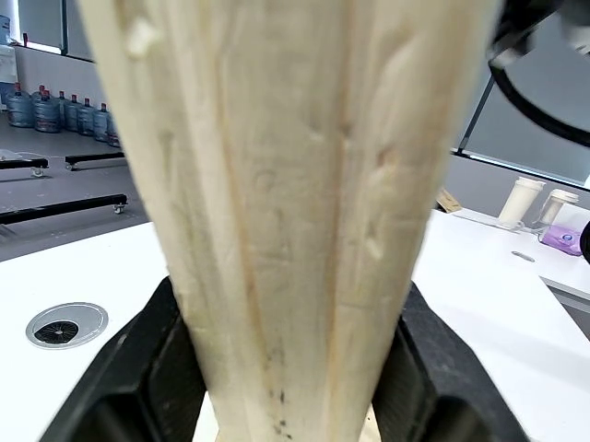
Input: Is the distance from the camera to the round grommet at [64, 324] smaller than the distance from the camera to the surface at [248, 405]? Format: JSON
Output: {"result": false}
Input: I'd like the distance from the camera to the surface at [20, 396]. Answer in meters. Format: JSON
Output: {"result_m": 0.191}
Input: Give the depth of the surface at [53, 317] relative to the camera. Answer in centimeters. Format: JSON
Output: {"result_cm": 25.6}
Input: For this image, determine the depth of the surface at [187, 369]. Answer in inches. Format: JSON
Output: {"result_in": 2.4}
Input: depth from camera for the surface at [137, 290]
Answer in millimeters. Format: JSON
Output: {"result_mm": 316}
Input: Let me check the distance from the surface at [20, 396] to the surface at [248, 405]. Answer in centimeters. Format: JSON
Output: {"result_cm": 22.9}
